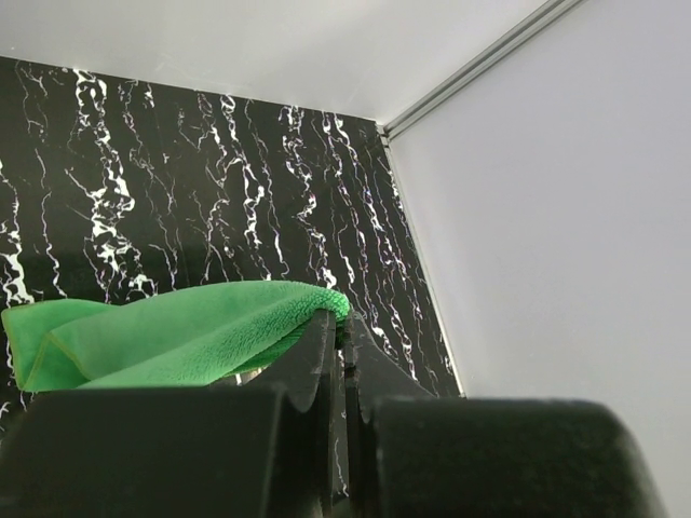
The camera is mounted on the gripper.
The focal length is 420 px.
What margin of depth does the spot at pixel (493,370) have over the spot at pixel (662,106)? 25.3 centimetres
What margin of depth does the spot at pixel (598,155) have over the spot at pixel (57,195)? 18.7 centimetres
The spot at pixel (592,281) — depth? 74.1 centimetres
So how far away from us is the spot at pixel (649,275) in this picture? 67.7 centimetres
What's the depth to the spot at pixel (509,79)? 81.4 centimetres
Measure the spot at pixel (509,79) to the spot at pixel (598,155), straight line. 23.2 centimetres
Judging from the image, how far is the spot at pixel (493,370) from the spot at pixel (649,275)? 35.2 centimetres
